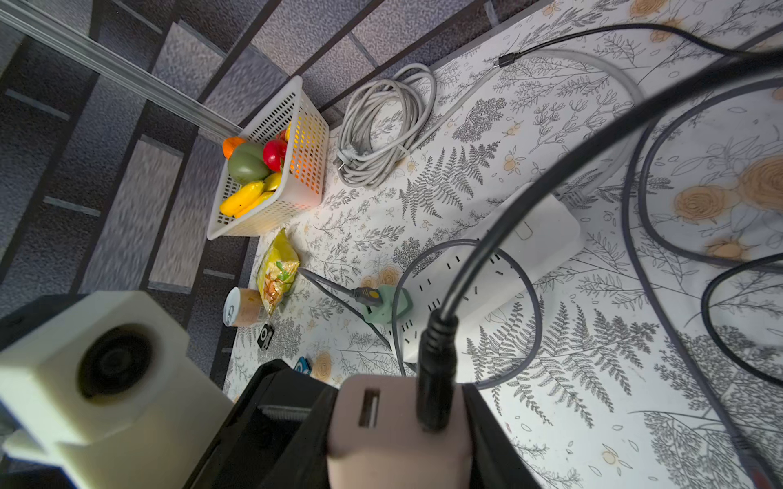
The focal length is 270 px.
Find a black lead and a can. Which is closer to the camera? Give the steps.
Black lead: at (437, 371), depth ≈ 6.9 cm
Can: at (243, 306), depth ≈ 55.2 cm
Compare the depths: 6.9 < 55.2
Closer to the camera: black lead
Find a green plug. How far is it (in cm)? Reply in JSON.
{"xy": [387, 296], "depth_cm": 29.2}
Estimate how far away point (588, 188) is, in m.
0.266
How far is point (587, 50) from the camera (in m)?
0.301
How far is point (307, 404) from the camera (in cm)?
12.4
